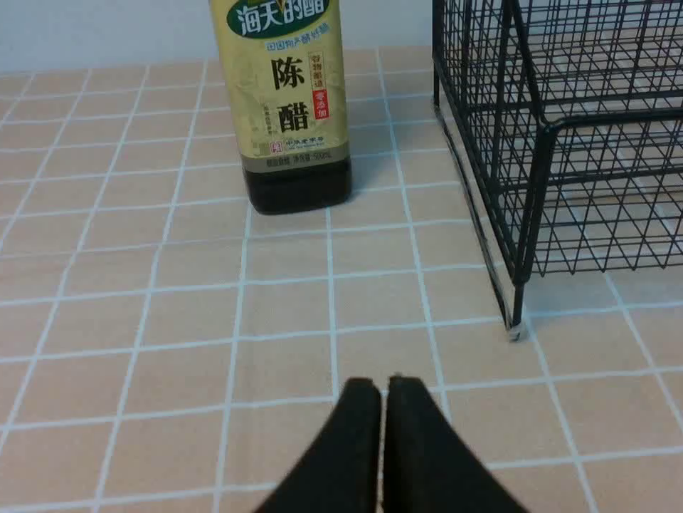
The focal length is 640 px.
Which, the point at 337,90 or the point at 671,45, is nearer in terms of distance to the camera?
the point at 337,90

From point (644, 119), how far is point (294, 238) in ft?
0.66

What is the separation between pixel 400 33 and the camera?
1.796 ft

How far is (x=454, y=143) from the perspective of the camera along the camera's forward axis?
16.88 inches

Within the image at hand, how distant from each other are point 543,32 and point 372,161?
0.710ft

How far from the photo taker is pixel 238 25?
30.5 centimetres

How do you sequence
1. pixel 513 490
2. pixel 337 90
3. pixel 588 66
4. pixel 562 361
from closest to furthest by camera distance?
pixel 513 490, pixel 562 361, pixel 337 90, pixel 588 66

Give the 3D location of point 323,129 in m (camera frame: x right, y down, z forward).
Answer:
(-0.010, -0.069, 0.349)

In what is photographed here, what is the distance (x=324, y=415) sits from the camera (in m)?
0.28

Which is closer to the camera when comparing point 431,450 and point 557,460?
point 431,450

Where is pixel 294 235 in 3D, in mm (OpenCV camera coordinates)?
(-27, -12, 370)

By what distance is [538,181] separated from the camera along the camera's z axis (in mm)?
241

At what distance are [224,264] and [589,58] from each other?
1.114ft

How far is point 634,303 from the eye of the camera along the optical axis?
31.1 cm

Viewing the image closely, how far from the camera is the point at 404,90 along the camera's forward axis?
49.4 cm

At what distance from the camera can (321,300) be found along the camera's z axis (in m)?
0.33

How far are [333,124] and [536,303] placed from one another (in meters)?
0.14

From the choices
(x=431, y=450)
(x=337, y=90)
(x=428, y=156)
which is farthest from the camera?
(x=428, y=156)

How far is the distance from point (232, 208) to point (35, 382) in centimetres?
14.7

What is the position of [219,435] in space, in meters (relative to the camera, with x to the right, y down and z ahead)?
(-0.051, 0.075, 0.273)

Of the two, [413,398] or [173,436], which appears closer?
[413,398]

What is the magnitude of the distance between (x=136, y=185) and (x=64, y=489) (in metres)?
0.21

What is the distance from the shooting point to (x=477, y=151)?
0.35 meters
